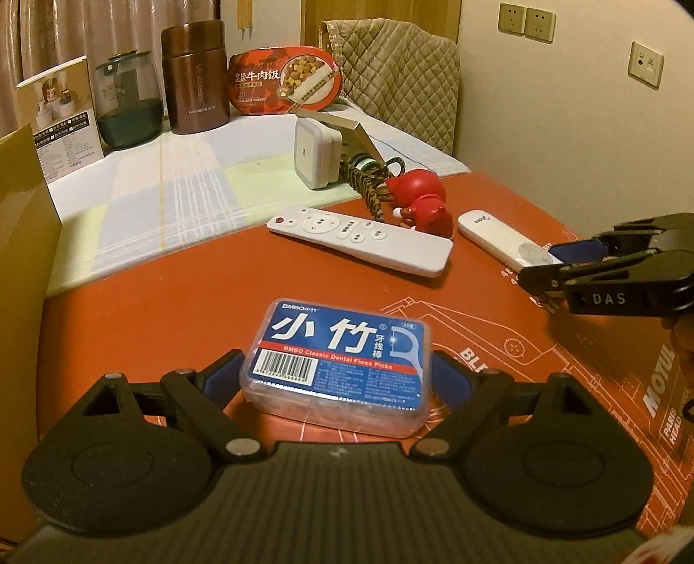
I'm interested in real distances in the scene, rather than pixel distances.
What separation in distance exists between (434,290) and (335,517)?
7.49 inches

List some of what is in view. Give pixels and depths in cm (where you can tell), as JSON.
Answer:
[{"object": "red mat", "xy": [174, 304], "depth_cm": 19.9}, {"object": "pale checked cloth", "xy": [174, 187], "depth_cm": 32.0}, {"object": "glass jar", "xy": [128, 104]}, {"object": "floss box", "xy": [336, 365], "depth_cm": 12.9}, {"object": "brown flask", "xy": [195, 78], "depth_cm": 41.1}, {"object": "oval food tub", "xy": [286, 80], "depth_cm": 49.9}]

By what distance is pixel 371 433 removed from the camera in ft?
0.43

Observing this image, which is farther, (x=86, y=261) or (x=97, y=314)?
(x=86, y=261)

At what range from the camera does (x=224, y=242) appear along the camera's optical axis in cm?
25.0

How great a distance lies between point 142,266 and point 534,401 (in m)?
0.27

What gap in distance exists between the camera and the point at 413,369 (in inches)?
5.03

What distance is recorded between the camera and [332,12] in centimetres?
53.6

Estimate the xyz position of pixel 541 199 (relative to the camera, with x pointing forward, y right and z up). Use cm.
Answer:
(73.8, 55.2, 20.4)

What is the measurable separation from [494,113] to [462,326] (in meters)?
0.83

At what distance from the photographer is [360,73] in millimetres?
612

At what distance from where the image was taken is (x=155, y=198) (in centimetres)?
30.2

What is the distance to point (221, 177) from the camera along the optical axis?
13.26 inches

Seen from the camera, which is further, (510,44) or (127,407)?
(510,44)

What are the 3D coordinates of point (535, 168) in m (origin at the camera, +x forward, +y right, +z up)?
(0.721, 0.529, 0.285)

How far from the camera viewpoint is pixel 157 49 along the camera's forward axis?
0.92 meters

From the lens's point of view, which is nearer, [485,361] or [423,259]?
[485,361]

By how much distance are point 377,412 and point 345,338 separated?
0.04 m
